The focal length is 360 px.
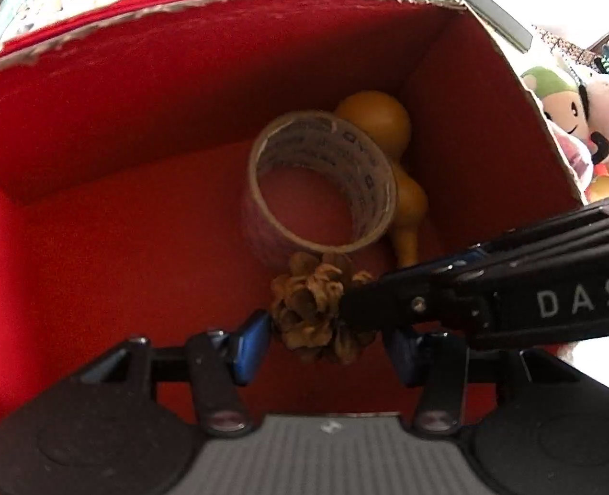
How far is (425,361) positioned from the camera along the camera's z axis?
0.321 feet

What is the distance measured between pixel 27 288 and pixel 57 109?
10.3 centimetres

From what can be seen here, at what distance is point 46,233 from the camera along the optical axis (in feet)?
0.56

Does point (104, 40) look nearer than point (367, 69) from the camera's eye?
Yes

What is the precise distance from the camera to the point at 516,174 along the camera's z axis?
173mm

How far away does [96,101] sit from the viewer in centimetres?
12.9

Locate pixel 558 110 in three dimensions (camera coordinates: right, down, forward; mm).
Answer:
(221, -119, 233)

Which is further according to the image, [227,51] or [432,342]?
[227,51]

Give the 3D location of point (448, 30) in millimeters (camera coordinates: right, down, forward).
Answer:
(86, -132, 172)

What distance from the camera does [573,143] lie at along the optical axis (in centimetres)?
18.2

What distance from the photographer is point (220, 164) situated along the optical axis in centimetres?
21.1

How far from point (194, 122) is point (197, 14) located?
75 millimetres

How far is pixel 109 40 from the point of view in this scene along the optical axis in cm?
10.3

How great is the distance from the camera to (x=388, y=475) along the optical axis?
0.05 m

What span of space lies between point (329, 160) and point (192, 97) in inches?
3.55

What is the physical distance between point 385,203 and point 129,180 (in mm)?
150

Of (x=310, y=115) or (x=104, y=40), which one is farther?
(x=310, y=115)

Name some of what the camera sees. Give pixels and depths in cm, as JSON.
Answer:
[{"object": "yellow gourd", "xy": [378, 122], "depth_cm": 19.5}, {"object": "red box", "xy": [130, 70], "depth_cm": 12.4}]
